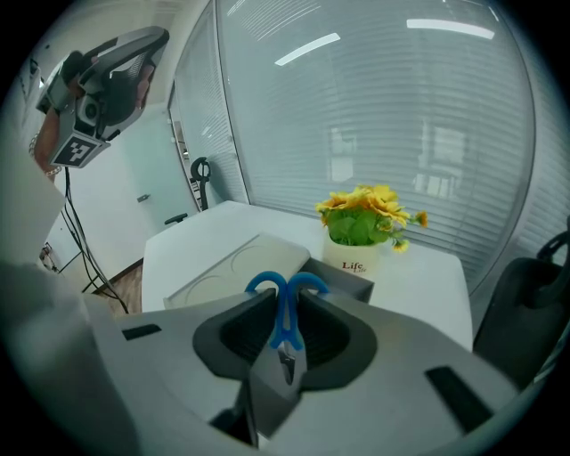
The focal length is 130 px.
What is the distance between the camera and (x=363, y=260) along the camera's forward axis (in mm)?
224

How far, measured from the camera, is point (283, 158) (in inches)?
18.97

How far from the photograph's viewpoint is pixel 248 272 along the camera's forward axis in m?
0.215

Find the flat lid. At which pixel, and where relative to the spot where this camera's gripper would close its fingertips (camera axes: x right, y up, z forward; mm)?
(226,276), offset (-94, -34, 106)

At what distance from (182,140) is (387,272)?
2651 mm

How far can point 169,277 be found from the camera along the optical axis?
1.060ft

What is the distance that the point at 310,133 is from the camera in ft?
1.215

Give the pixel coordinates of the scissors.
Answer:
[286,312]

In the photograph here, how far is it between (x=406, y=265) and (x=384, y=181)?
0.221 metres

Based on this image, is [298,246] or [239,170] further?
[239,170]

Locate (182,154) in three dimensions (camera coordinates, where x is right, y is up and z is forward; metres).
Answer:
(-1.619, 1.118, 1.656)

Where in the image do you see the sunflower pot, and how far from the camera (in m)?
[362,226], 0.201 m

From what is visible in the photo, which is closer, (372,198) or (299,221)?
(372,198)

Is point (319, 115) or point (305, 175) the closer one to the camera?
point (319, 115)

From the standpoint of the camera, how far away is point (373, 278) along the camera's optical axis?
233 mm

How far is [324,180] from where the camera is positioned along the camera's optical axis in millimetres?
422

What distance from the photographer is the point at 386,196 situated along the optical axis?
0.737 ft

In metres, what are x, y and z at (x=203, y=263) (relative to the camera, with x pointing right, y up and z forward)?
(-0.249, -0.113, 0.364)

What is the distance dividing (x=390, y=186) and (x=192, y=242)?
0.697 meters

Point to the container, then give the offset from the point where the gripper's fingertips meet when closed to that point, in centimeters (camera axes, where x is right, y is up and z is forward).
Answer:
[348, 278], offset (10.9, -3.2, 9.3)

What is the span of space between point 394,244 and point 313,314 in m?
0.245
